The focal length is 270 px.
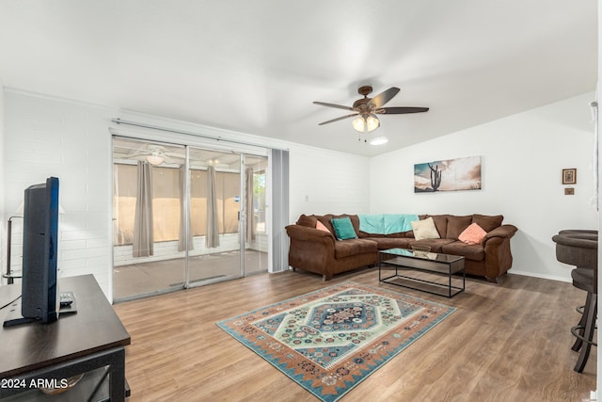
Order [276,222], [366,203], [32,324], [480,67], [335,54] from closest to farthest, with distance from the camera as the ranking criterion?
[32,324], [335,54], [480,67], [276,222], [366,203]

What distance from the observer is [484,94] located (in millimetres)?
3732

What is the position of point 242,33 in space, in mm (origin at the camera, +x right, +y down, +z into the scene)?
(-463, -1319, 2162)

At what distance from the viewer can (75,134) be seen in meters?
3.02

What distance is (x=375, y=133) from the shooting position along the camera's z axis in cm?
508

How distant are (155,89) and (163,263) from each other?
244 centimetres

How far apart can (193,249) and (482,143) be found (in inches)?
206

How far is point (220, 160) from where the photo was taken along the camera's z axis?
14.4 feet

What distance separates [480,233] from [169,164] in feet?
16.1

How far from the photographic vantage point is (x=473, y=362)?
78.9 inches

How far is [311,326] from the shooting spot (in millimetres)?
2592

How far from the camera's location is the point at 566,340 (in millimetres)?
2301

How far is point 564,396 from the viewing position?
65.0 inches

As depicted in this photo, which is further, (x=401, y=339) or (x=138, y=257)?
(x=138, y=257)

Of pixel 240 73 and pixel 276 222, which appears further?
pixel 276 222

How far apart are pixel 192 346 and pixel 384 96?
2.93 metres

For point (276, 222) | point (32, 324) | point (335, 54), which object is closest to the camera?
point (32, 324)

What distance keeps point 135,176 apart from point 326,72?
2781 millimetres

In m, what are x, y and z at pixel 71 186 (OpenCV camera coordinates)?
(-2.49, -0.15, 2.98)

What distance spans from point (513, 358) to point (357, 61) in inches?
110

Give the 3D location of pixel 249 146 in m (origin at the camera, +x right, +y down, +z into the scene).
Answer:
(-0.85, -0.90, 4.55)

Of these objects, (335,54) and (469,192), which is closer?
(335,54)

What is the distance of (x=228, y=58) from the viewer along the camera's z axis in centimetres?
248
